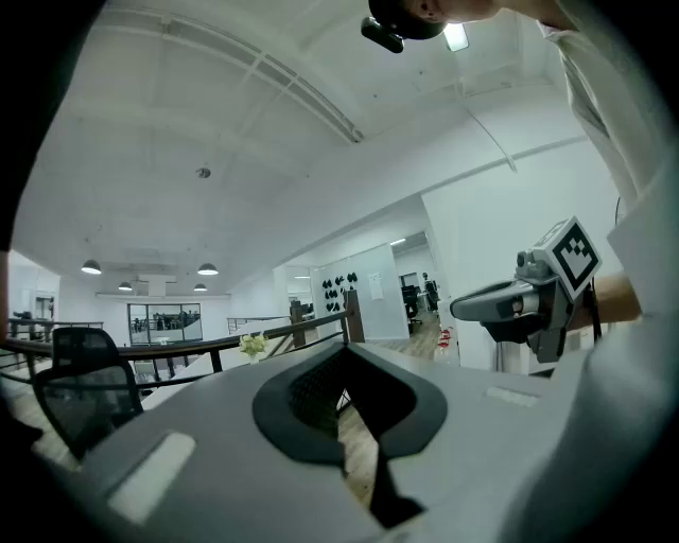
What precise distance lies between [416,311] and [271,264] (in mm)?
4113

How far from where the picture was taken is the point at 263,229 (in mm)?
3571

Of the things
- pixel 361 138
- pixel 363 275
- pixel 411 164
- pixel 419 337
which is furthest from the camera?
pixel 363 275

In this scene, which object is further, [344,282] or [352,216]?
[344,282]

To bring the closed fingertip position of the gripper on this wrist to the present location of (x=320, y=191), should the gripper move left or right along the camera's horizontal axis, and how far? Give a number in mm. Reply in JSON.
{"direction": "left", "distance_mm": 326}

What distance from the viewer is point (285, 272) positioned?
417.2 centimetres

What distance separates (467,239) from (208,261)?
265.67 inches

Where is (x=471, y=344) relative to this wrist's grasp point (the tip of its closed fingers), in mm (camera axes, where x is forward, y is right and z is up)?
(1186, 1360, -740)

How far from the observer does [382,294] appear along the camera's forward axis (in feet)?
12.754

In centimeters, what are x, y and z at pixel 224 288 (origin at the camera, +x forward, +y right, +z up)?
(543.5, -456.0, -81.0)

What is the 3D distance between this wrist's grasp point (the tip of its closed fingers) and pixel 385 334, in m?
4.151

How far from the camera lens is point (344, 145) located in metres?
2.227

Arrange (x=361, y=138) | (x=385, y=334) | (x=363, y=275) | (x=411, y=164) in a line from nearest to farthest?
(x=411, y=164) < (x=361, y=138) < (x=385, y=334) < (x=363, y=275)

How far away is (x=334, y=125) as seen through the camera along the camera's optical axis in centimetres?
169.5

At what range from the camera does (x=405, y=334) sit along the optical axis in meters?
3.456

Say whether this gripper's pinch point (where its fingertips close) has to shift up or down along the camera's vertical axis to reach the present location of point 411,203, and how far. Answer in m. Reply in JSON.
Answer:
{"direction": "up", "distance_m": 0.826}

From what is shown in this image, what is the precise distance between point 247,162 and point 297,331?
274.5cm

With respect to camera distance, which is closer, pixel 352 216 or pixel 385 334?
pixel 352 216

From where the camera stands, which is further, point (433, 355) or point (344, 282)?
point (344, 282)

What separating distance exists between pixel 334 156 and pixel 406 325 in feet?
12.331

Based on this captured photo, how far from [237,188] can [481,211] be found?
3804mm

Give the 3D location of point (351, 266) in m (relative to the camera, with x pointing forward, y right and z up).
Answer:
(4.490, 0.316, 0.049)

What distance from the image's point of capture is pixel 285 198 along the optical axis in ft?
9.995

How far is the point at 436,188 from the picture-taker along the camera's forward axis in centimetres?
142.8

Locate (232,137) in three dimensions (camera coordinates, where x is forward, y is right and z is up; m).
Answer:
(1.655, -1.562, 1.908)

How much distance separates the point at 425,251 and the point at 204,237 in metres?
7.058

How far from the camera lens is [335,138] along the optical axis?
82.09 inches
